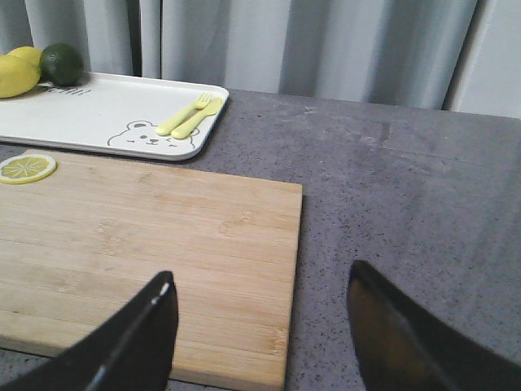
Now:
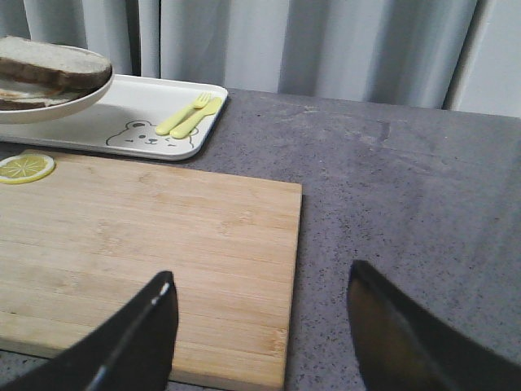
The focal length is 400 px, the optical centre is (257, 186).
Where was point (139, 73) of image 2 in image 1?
[140, 74]
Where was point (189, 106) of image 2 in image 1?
[190, 106]
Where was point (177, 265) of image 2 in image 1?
[178, 264]
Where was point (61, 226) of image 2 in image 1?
[63, 226]
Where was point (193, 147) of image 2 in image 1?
[194, 147]
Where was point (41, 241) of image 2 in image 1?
[42, 241]
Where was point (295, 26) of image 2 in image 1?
[295, 27]
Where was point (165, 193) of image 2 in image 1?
[166, 193]
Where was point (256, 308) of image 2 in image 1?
[256, 307]
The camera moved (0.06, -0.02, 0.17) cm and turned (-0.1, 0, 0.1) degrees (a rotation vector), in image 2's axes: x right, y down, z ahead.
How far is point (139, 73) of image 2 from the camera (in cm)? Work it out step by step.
In image 1: (140, 74)
Lens distortion: small
With the camera's turn undone = (140, 74) rotated by (0.1, 0, -0.1) degrees = (140, 73)
Shift in x = 140 − 139 = 1 px, too small to triangulate
Depth by eye ≈ 78.1 cm
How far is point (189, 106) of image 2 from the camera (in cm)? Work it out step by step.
In image 1: (190, 106)
Lens distortion: small
With the camera's turn undone = (190, 106) rotated by (0.1, 0, -0.1) degrees = (190, 105)
Shift in x = 190 − 189 = 1 px, too small to triangulate
Depth by eye ≈ 62.4 cm
